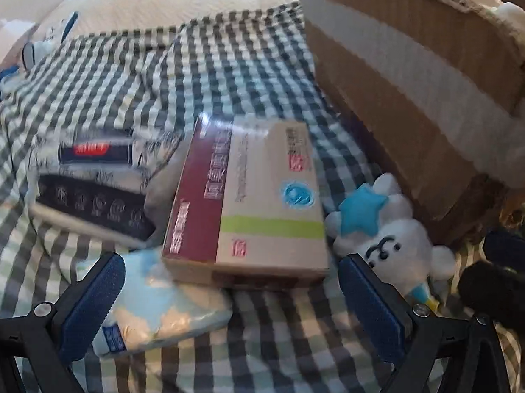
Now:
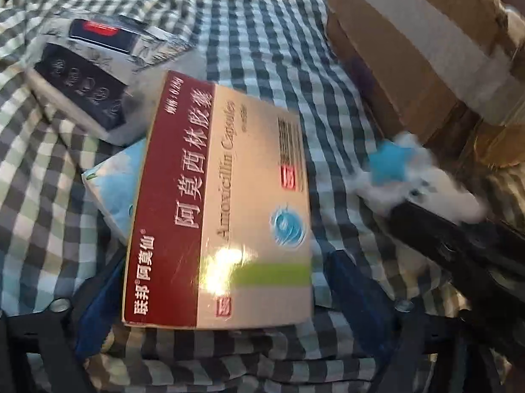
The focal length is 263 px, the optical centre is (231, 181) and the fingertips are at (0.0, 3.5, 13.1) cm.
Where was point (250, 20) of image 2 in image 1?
[234, 93]
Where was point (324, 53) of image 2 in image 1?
[319, 111]
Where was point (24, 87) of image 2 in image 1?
[21, 225]
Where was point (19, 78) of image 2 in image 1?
[15, 217]
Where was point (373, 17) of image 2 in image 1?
[364, 71]
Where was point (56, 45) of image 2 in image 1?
[50, 175]
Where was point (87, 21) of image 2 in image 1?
[74, 146]
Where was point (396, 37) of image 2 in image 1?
[395, 97]
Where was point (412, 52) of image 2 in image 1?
[418, 117]
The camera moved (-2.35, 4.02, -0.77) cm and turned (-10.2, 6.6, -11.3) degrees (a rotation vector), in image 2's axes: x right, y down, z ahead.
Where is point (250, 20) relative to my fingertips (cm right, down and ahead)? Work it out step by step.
In image 1: (234, 93)
Lens distortion: too large to triangulate
Estimated depth ≈ 24.0 cm
Right of the camera ≈ 2.1 cm
Down from the camera ≈ -17.1 cm
Offset = (right, down, depth) - fingertips = (2.1, -17.1, 24.0) - (0.0, 3.5, 13.1) = (2.1, -20.6, 10.9) cm
Would closing now pinch that exact spot? no
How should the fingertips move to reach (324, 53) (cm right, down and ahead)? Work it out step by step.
In image 1: (319, 111)
Lens distortion: too large to triangulate
Estimated depth ≈ 23.6 cm
Right of the camera ≈ 9.7 cm
Down from the camera ≈ -13.2 cm
Offset = (right, down, depth) - fingertips = (9.7, -13.2, 23.6) - (0.0, 3.5, 13.1) = (9.7, -16.7, 10.5) cm
Would closing now pinch that exact spot? no
